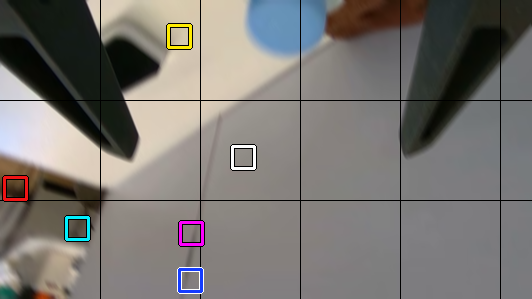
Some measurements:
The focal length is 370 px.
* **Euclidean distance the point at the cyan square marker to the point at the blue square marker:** 1877 mm.
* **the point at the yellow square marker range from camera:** 406 mm.
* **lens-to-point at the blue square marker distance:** 397 mm.
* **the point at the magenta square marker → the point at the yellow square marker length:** 222 mm.
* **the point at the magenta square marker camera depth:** 438 mm.
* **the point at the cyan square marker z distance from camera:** 2022 mm.
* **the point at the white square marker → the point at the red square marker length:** 2313 mm.
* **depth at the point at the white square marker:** 425 mm.
